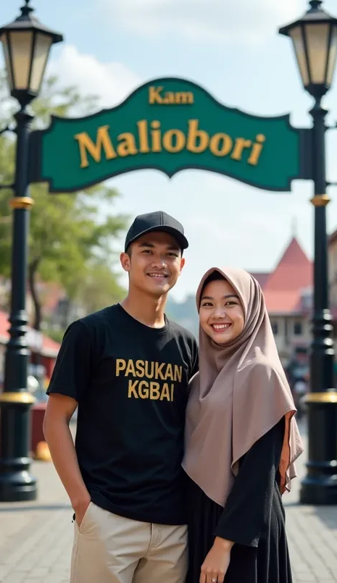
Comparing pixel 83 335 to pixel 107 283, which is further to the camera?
pixel 107 283

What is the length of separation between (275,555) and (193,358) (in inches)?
32.4

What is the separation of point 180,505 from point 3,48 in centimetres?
682

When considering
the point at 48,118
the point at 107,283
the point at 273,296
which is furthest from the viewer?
the point at 273,296

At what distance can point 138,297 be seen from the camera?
10.6 ft

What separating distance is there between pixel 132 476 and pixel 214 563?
419 mm

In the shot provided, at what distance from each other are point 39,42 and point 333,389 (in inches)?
183

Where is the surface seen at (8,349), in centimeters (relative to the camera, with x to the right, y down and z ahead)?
(-163, 59, 846)

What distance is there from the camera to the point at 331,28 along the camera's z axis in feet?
27.6

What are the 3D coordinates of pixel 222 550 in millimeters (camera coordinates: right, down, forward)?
(185, 894, 2874)

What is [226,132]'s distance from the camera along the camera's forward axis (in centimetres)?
881

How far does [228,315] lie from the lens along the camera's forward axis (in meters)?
3.03

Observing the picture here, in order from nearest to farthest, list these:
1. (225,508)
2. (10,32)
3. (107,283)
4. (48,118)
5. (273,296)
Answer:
(225,508) → (10,32) → (48,118) → (107,283) → (273,296)

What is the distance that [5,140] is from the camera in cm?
2765

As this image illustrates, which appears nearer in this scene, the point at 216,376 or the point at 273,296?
the point at 216,376

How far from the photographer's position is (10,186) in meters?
8.80

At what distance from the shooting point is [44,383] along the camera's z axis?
86.9 feet

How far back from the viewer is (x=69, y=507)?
27.3 feet

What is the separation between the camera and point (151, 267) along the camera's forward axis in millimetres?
3203

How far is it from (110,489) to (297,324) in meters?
75.7

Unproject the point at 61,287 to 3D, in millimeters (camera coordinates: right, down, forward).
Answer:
(-4750, -162, 37100)

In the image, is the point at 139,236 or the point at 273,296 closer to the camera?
the point at 139,236

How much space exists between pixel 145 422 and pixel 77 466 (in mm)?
294
